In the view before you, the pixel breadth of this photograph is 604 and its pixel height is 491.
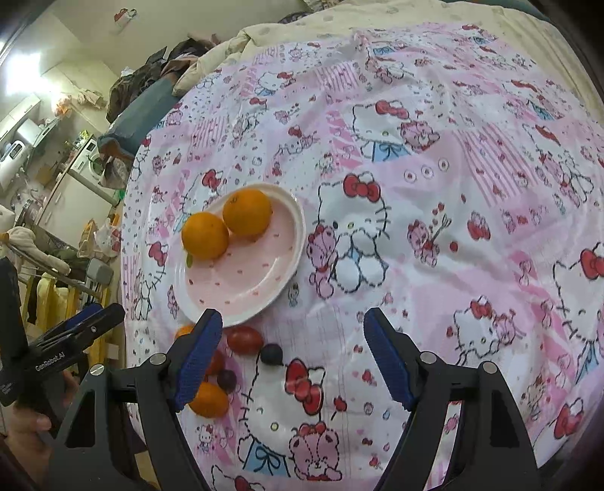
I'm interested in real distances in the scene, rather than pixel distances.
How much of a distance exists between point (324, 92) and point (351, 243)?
306 mm

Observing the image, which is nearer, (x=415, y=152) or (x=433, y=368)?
(x=433, y=368)

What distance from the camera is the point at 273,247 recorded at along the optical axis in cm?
27.9

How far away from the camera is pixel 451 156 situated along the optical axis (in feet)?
0.652

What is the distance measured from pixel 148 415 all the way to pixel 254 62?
29.85 inches

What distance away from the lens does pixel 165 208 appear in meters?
0.389

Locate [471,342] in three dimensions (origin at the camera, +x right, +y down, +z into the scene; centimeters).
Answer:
(14.3, 7.3, 13.5)

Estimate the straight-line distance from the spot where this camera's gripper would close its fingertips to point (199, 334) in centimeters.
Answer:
5.7

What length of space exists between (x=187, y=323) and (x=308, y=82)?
492mm

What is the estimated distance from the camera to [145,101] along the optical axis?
48.8 centimetres

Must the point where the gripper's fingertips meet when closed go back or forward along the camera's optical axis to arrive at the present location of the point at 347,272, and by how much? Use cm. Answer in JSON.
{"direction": "forward", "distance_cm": 8.4}

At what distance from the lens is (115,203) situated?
207.4 centimetres

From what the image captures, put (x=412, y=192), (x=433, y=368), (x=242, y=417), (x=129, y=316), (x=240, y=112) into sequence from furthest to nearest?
(x=240, y=112) > (x=129, y=316) > (x=412, y=192) > (x=242, y=417) > (x=433, y=368)

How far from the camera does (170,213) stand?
0.380 metres

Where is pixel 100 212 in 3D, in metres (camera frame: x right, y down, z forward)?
(-2.132, -0.432, 1.904)

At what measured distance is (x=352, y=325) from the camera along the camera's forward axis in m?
0.194

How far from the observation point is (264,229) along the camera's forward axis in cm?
28.6

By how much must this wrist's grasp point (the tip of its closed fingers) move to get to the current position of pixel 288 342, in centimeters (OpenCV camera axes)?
(-0.5, 5.1, 8.5)

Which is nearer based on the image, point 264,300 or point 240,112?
point 264,300

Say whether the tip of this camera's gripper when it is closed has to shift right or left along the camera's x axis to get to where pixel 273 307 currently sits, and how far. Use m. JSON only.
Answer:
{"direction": "left", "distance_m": 0.021}

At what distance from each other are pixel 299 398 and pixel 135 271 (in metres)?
0.377

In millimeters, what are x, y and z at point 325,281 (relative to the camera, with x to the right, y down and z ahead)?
(31, 29, 219)

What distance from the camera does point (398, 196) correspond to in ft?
0.733

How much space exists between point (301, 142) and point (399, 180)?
6.76 inches

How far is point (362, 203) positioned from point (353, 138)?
11.4 centimetres

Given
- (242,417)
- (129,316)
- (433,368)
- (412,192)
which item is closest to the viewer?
(433,368)
